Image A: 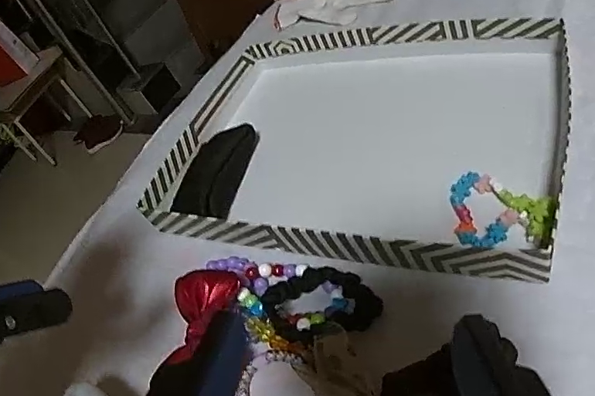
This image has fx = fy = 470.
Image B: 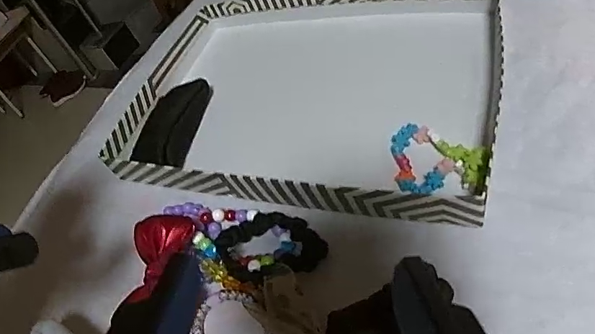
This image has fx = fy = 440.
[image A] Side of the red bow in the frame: left.
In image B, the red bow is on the left.
